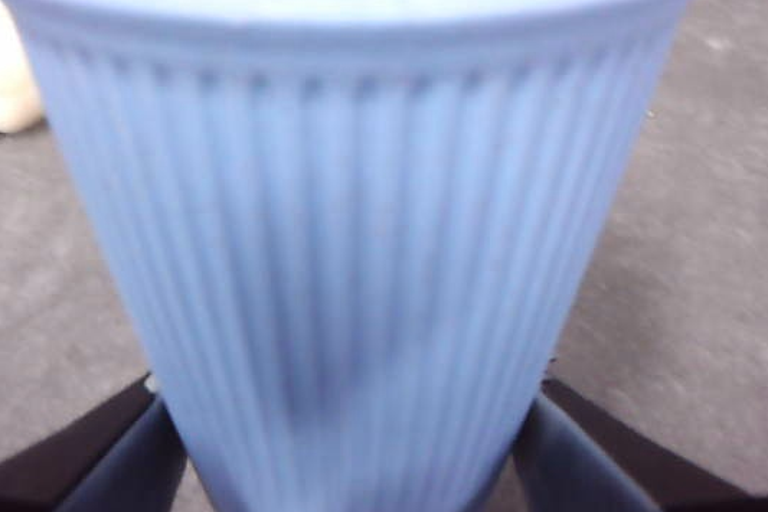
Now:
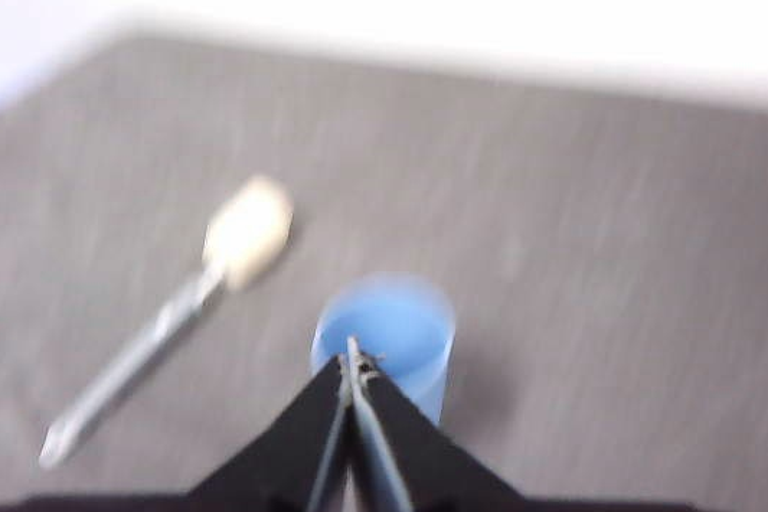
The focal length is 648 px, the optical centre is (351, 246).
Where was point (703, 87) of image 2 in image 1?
out of view
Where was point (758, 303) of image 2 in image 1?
out of view
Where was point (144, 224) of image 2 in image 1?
out of view
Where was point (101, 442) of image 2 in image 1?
out of view
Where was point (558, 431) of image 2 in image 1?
out of view
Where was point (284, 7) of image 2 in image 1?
out of view
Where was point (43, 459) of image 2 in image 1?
out of view
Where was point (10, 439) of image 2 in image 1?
out of view
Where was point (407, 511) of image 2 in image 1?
on the gripper
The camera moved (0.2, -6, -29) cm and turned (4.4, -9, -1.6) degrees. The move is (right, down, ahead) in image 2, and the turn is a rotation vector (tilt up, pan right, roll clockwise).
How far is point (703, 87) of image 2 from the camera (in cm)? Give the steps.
Match in image 1: out of view, so can't triangulate
Estimated depth: about 71.5 cm
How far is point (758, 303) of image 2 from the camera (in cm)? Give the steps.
Match in image 1: out of view, so can't triangulate
Estimated depth: about 50.2 cm
